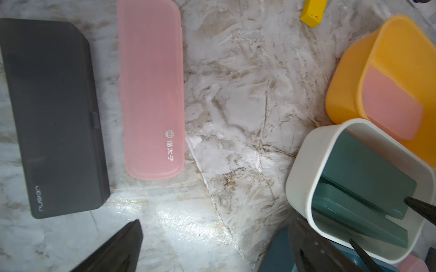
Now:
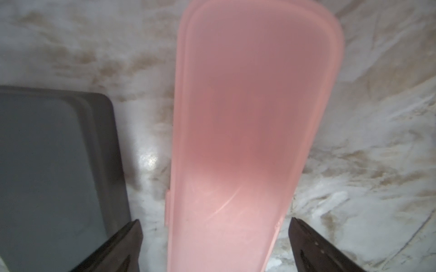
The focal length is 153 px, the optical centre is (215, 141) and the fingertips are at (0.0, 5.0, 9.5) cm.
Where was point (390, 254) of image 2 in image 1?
[261, 125]
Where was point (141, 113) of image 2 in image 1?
[103, 46]
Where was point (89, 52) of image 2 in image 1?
[78, 19]
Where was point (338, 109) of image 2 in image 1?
[195, 41]
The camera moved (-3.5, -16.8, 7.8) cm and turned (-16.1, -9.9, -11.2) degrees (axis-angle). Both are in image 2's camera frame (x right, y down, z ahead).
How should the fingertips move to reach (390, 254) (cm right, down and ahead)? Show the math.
Match in image 1: (261, 125)
Lens distortion: small
Corrected for the turn = (261, 125) rotated by (16.1, 9.9, 11.2) degrees = (303, 90)
Disparity in y = 90 - 254 = -164 px
Pixels from centre = 90 - 141 = -51 px
Depth = (focal length × move down - pixels from centre × move ahead) / disparity = (153 × (-16.8) - (-51) × 7.8) / (-164) = (-2570.4 - (-397.8)) / (-164) = -2172.6 / (-164) = 13.2 cm
Right of the camera ≈ 15.1 cm
Down from the camera ≈ 9.1 cm
From the fingertips = (right, down, depth) - fingertips = (15.1, 9.1, 13.2) - (0.0, 5.0, 9.5) = (15.1, 4.1, 3.7) cm
Between the fingers? no
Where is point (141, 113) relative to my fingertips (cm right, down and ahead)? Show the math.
Match in image 1: (103, 46)
Lens distortion: small, but non-square pixels can throw off triangulation
Depth by eye ≈ 8.9 cm
Right of the camera = (x - centre x) × depth / focal length = (141 - 215) × 8.9 / 153 = -4.3 cm
Down from the camera = (y - centre y) × depth / focal length = (113 - 141) × 8.9 / 153 = -1.6 cm
From the fingertips = (right, down, depth) - fingertips = (-4.3, -1.6, 8.9) - (0.0, 5.0, 9.5) = (-4.3, -6.6, -0.6) cm
Between the fingers? no
